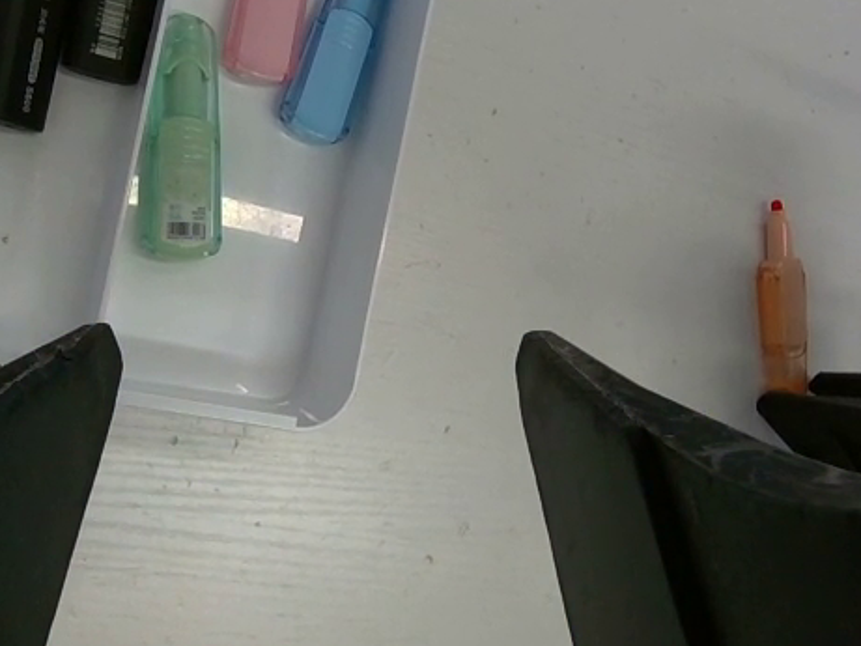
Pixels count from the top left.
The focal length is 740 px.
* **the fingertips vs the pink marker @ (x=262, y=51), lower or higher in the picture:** Lower.
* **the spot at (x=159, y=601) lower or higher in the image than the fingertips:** Lower.
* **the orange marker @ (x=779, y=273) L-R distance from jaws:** 232 mm to the right.
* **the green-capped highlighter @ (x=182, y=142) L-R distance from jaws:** 50 mm to the left.
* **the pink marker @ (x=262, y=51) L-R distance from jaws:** 24 mm to the left.
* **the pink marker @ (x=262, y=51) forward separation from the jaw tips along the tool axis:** 144 mm.
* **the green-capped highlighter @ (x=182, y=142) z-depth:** 250 mm.
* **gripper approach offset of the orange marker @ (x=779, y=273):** 154 mm.
